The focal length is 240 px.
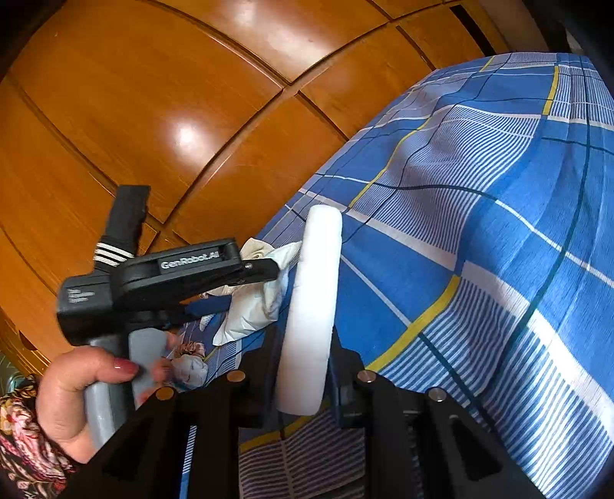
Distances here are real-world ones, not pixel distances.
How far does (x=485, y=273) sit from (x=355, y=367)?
0.222 ft

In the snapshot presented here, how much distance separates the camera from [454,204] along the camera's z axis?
0.376 ft

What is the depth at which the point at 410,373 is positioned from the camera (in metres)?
0.089

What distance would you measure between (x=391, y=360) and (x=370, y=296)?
4.7 cm

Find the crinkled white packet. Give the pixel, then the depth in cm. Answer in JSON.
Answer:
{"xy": [257, 299], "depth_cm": 20.5}

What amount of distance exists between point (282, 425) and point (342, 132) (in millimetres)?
505

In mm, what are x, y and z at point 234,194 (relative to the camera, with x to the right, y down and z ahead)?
(-135, -144, 441)

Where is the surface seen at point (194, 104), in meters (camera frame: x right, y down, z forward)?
(-0.211, -0.317, 0.346)

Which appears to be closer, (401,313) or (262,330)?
(401,313)

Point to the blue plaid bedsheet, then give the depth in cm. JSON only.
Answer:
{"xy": [480, 230], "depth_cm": 8.6}

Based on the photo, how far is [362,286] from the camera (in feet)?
0.496

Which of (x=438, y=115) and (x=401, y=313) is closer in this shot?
(x=401, y=313)

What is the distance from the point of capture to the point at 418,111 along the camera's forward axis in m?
0.255

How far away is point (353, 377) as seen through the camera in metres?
0.081

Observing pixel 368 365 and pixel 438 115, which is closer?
pixel 368 365

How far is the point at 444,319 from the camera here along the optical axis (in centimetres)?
9.2

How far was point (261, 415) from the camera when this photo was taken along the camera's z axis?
0.215 feet

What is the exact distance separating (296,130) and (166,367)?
1.491ft

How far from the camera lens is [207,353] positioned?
0.903 feet
